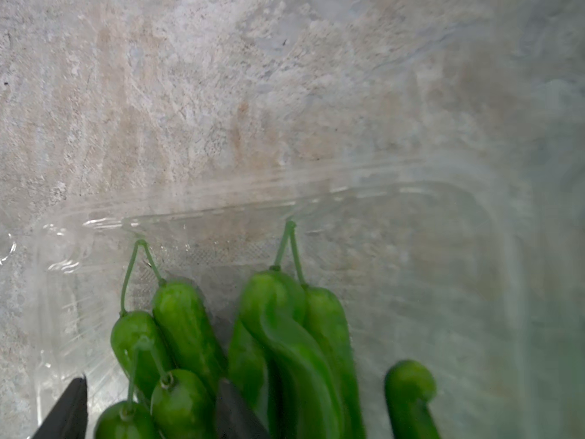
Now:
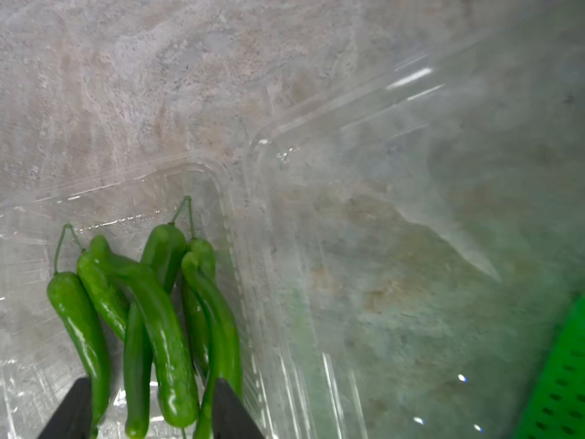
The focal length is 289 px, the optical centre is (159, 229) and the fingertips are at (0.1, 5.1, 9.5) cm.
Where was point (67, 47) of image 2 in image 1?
[106, 17]
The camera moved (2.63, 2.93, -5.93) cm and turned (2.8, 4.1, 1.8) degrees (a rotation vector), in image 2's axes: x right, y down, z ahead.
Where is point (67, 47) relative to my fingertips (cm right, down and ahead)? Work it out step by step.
Match in image 1: (106, 17)
Lens distortion: small
With the camera's turn undone = (106, 17) rotated by (-2.8, -4.1, -1.8) degrees = (80, 37)
Shift in x = 80 - 67 = 13 px
Pixels from centre = 80 - 159 = -79 px
Depth = (focal length * move right - pixels from centre * move ahead) / shift = (289 * 2.63 - (-79) * (-5.93)) / 13 = (760.07 - 468.47) / 13 = 291.6 / 13 = 22.4 cm
Right of the camera ~ -7.1 cm
Down from the camera ~ -13.1 cm
From the fingertips = (right, down, depth) - fingertips = (-7.1, -13.1, 22.4) - (0.1, 5.1, 9.5) = (-7.2, -18.2, 12.9) cm
Between the fingers? no
